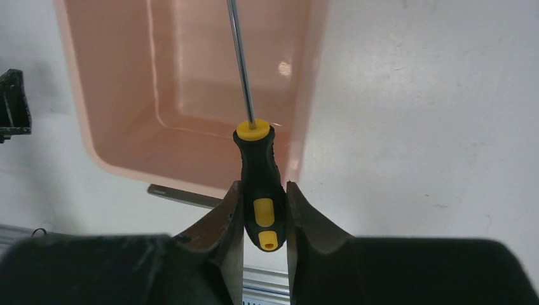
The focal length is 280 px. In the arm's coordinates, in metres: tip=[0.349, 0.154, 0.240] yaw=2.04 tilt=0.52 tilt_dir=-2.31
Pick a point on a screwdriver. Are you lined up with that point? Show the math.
Screwdriver: pixel (260, 184)
Where the gripper would land: (267, 187)
Error right in the picture ≈ 0.001 m
Error up in the picture ≈ 0.010 m
Picture right, in the arm's axes = (cos(yaw), sin(yaw)) = (cos(2.04), sin(2.04)) = (-0.452, 0.892)
Picture up, in the arm's axes = (-sin(yaw), cos(yaw)) = (-0.892, -0.452)
Move = error right * picture right + error up * picture up = 0.001 * (-0.452, 0.892) + 0.010 * (-0.892, -0.452) = (-0.009, -0.004) m
New position = tip + move = (0.349, 0.154) + (-0.009, -0.004) = (0.340, 0.150) m
Distance to move = sqrt((-0.009)^2 + (-0.004)^2) = 0.010 m
Lined up (within 0.02 m)? 0.010 < 0.02, so yes
